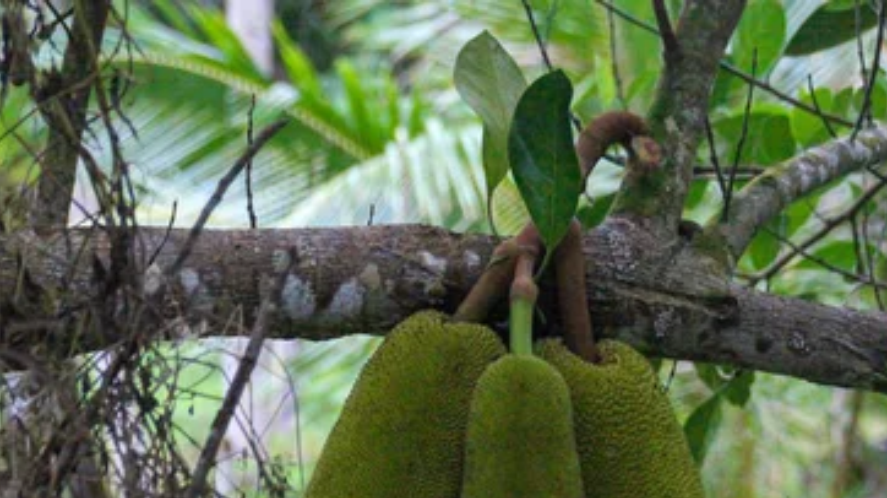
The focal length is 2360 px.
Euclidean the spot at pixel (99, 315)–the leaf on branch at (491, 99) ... 0.45 meters.
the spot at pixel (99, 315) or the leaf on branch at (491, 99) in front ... The spot at pixel (99, 315).
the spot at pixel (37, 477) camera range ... 1.64 meters.
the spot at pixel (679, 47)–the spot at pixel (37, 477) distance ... 0.72 meters.
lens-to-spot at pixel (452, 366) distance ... 1.83 meters.
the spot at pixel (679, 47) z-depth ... 2.05 meters.
